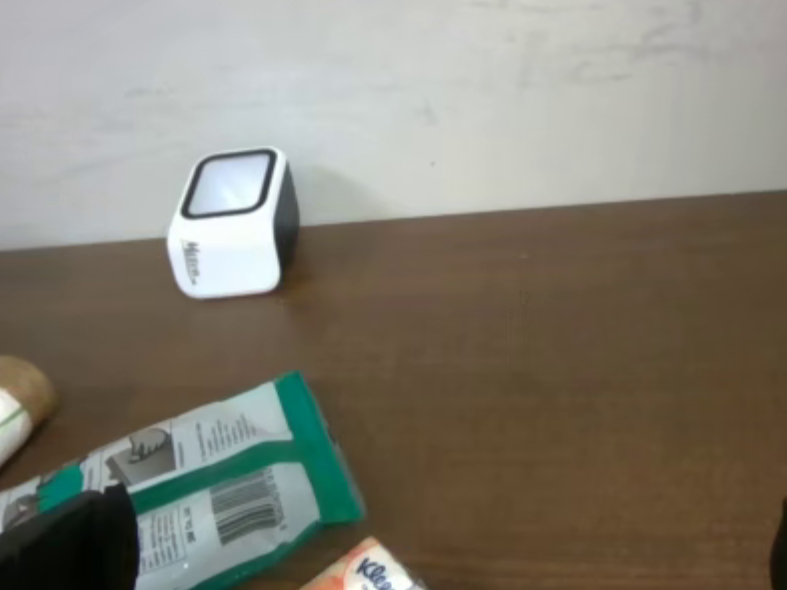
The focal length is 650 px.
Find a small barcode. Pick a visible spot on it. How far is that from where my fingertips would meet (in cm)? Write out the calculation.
Where the fingertips would meet: at (436, 534), depth ≈ 9.5 cm
Small barcode: at (246, 497), depth ≈ 31.7 cm
Forward = object depth − fingertip depth = 31.7 − 9.5 = 22.2 cm
Right of the fingertips ≈ -9.3 cm
Down from the fingertips ≈ 6.4 cm
Straight-line distance = √(forward² + right² + down²) = √(22.2² + (-9.3)² + 6.4²) = 24.9 cm
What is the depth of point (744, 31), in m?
0.519
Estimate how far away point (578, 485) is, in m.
0.318
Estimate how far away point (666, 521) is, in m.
0.292
